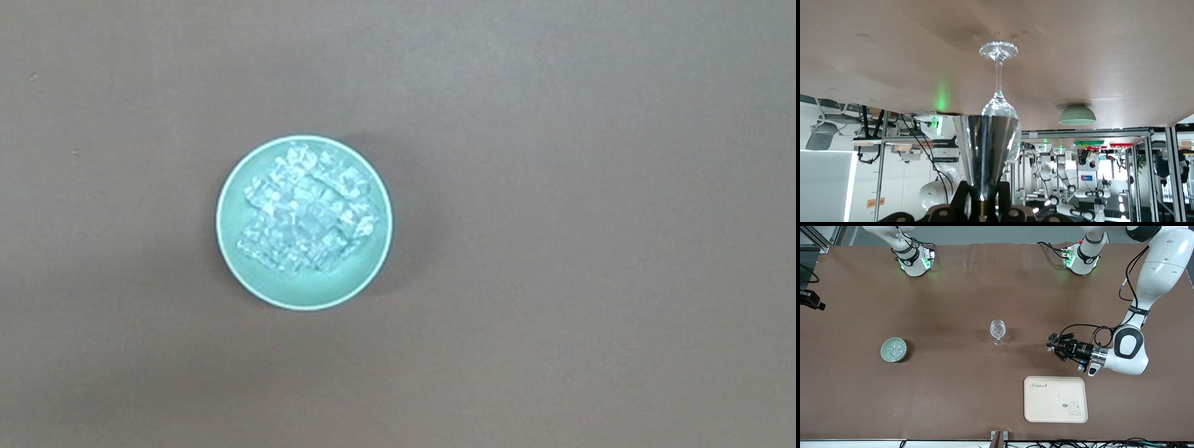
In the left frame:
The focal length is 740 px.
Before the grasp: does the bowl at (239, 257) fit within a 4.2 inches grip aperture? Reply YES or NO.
NO.
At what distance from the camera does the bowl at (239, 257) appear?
Somewhere near 0.600 metres.
